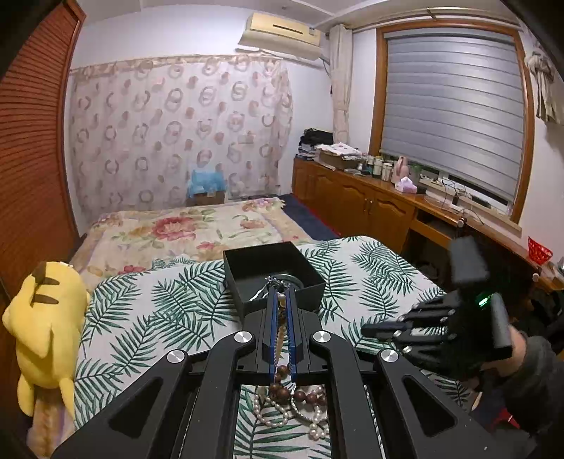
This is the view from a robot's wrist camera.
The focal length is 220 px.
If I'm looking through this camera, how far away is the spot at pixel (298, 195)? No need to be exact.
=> About 241cm
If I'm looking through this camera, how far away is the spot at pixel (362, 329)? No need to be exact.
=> About 23cm
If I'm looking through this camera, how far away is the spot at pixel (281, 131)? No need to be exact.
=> About 211cm
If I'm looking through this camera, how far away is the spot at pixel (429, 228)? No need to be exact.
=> About 113cm
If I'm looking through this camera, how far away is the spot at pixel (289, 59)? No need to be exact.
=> About 175cm
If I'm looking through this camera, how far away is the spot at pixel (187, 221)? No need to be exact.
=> About 121cm
